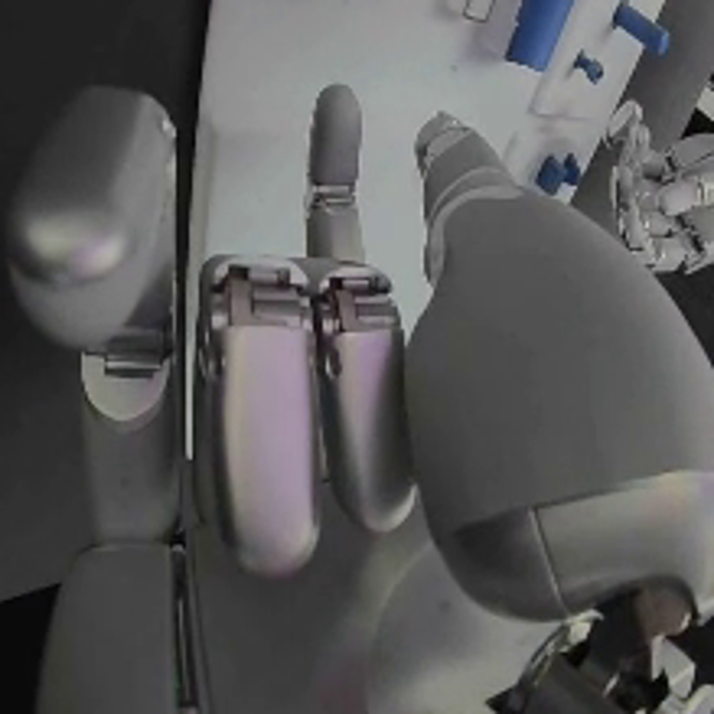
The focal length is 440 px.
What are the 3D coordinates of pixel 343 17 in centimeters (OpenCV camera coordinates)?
(-0.8, -11.0, 15.5)

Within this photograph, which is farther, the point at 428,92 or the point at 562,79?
the point at 562,79

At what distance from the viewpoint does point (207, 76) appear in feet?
0.467

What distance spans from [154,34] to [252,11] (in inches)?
1.44

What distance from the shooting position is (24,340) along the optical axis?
17.0 cm

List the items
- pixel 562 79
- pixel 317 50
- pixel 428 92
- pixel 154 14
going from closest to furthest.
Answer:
pixel 154 14, pixel 317 50, pixel 428 92, pixel 562 79

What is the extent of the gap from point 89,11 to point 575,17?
0.273m

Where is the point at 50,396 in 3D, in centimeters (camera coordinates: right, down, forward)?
(-15.1, 2.4, 19.4)

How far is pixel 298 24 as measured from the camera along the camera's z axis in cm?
14.8

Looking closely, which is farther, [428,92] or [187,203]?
[428,92]

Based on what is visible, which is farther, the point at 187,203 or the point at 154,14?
the point at 187,203

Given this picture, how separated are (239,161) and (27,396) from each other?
0.142 m

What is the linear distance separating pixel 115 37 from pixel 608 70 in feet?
1.165

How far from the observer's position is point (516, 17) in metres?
0.183

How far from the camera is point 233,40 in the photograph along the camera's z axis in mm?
139

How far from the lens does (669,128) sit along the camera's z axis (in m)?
0.483

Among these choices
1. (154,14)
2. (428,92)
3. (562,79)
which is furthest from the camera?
(562,79)

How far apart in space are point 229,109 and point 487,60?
150mm

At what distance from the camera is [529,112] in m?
0.268

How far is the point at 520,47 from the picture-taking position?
189 mm

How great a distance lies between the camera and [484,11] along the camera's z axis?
175 millimetres

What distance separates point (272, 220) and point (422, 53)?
3.88 inches

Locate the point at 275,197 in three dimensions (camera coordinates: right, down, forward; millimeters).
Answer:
(-38, -58, 195)
